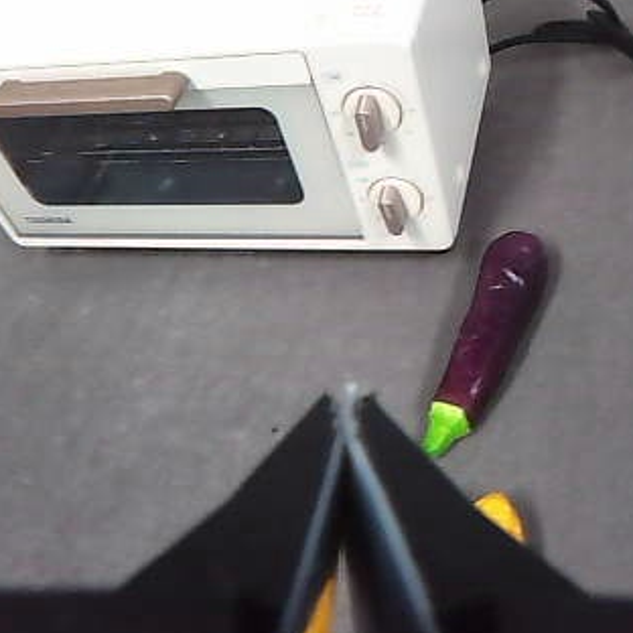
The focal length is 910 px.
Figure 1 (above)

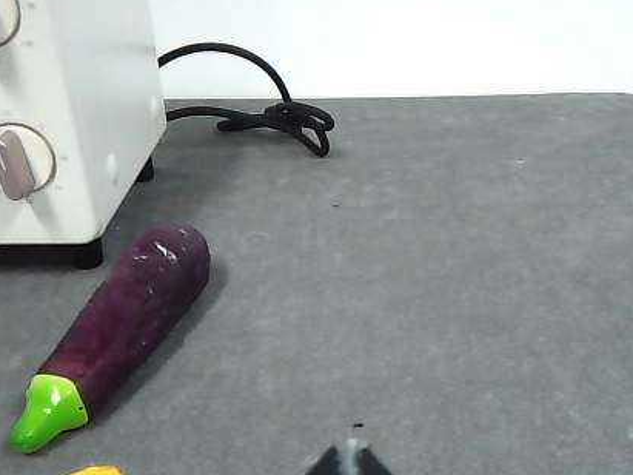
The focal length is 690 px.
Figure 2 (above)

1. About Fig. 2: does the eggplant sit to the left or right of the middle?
left
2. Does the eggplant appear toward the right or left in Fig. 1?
right
